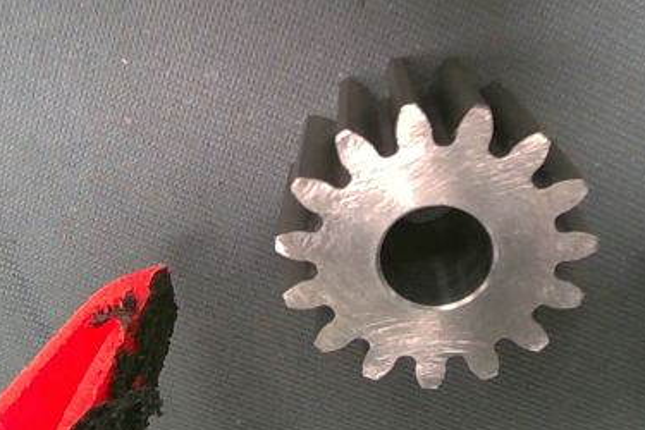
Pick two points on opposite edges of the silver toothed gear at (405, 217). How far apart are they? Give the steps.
Physical size ≈ 3.7 cm
Opposite edges: (289, 185), (564, 261)
Size in the image = √((564 - 289)² + (261 - 185)²) = 285 px
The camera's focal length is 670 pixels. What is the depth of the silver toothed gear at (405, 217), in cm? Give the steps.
Depth = focal length × physical size / size in the image = 670 × 3.7 / 285 = 8.7 cm
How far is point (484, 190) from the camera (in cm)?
8.5
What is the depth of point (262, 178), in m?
0.112
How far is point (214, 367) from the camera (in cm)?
12.5
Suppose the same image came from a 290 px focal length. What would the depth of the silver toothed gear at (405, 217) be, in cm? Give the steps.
Depth = focal length × physical size / size in the image = 290 × 3.7 / 285 = 3.8 cm
